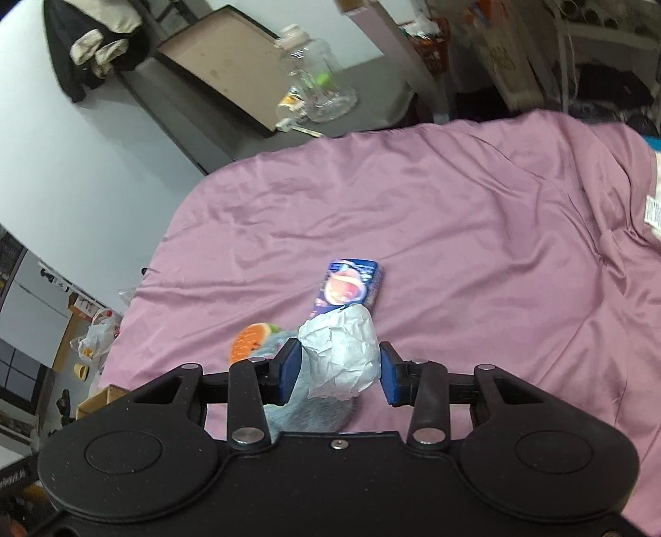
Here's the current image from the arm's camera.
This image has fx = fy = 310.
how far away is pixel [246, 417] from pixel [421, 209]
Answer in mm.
Between pixel [421, 209] and pixel [246, 417], the distance is 270 millimetres.
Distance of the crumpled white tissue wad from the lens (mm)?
In this image, the depth of the crumpled white tissue wad is roughly 123 millimetres.
